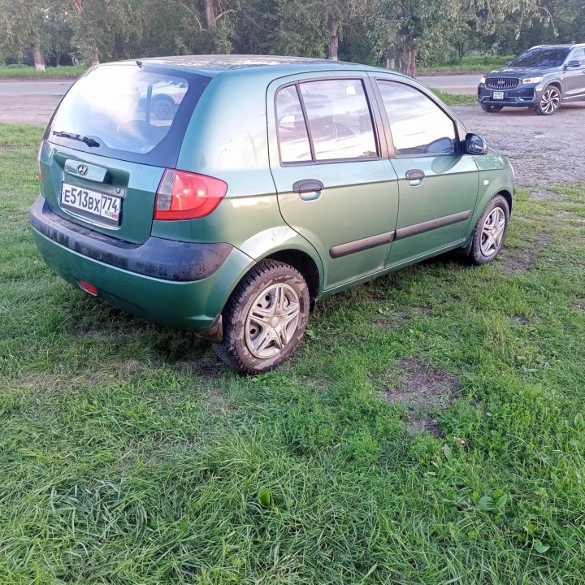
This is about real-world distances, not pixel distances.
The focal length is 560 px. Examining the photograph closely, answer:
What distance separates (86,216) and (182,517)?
1.73m

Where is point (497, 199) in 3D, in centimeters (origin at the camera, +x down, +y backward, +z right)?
(-81, -484, 178)

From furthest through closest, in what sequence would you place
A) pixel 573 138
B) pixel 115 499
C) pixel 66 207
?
pixel 573 138 → pixel 66 207 → pixel 115 499

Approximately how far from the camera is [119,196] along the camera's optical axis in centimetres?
287

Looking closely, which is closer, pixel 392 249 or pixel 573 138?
pixel 392 249

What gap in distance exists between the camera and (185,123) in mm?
2727

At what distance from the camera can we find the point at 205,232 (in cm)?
272

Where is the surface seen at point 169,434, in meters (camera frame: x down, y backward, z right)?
(0.68, -2.66, -0.59)

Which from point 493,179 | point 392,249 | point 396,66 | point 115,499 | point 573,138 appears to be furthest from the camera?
point 396,66

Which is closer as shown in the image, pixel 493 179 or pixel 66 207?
pixel 66 207

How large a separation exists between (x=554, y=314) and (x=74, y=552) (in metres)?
3.32

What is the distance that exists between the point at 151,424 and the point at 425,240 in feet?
7.93

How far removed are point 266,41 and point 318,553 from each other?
29821mm

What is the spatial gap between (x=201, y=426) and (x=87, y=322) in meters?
1.37

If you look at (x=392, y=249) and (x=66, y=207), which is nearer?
(x=66, y=207)

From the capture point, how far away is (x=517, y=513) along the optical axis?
2.23 m

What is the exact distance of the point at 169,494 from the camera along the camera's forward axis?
228cm

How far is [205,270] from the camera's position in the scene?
274 centimetres

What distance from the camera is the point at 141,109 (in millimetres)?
2996

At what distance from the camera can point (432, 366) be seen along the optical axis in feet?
10.9

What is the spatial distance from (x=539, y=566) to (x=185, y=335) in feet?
7.67

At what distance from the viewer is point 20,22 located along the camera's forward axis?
29344 mm

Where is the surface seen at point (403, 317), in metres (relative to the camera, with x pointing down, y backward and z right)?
(0.18, -3.97, 0.79)
